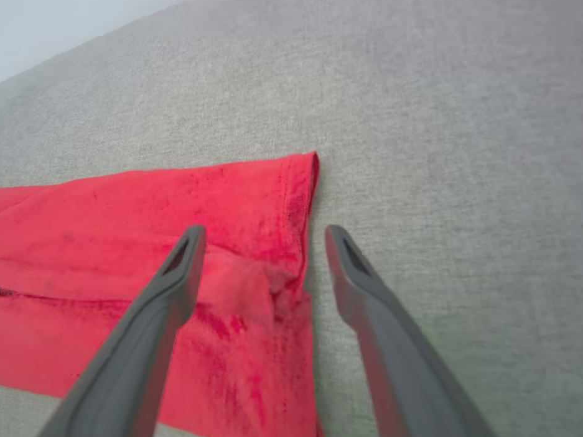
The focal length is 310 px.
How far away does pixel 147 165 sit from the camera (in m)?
0.209

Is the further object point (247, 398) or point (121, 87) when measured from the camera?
point (121, 87)

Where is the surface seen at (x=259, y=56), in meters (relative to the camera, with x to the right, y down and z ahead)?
(-0.025, -0.126, 0.232)

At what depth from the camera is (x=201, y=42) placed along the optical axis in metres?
0.271

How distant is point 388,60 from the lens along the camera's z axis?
195 mm

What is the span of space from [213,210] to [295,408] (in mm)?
108

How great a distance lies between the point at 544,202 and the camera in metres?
0.141

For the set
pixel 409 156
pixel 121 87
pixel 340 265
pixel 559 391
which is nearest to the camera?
pixel 340 265

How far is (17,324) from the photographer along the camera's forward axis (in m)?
0.178

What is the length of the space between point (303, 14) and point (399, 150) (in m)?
0.158

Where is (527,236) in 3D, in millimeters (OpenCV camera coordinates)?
(101, 8, 137)

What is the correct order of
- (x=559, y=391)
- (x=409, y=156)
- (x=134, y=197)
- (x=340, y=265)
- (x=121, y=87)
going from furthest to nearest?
1. (x=121, y=87)
2. (x=134, y=197)
3. (x=409, y=156)
4. (x=559, y=391)
5. (x=340, y=265)

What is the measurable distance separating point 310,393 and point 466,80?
0.180 meters

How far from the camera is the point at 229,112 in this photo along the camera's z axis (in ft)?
0.690

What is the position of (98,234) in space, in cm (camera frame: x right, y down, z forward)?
(-12.6, 1.0, 18.5)

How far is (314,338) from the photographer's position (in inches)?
5.65

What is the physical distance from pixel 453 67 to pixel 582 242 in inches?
4.39

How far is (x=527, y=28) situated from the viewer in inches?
7.13

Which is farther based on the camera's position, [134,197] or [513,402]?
[134,197]

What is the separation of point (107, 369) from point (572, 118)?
0.695 feet

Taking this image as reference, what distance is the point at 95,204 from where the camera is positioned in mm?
197

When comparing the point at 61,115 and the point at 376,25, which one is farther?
the point at 61,115

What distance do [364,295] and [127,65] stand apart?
0.335m
